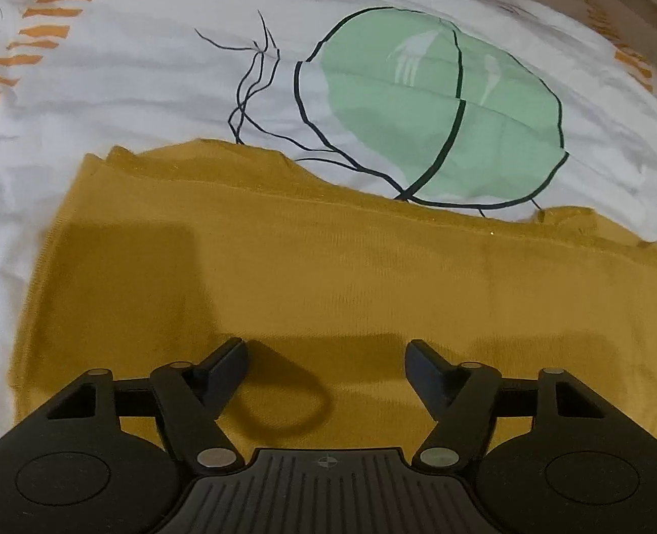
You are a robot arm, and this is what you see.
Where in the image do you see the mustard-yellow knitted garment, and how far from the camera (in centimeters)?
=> (280, 277), 18.5 centimetres
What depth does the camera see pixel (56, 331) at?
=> 14.4 centimetres.
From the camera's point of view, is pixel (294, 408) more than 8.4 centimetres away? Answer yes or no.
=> yes
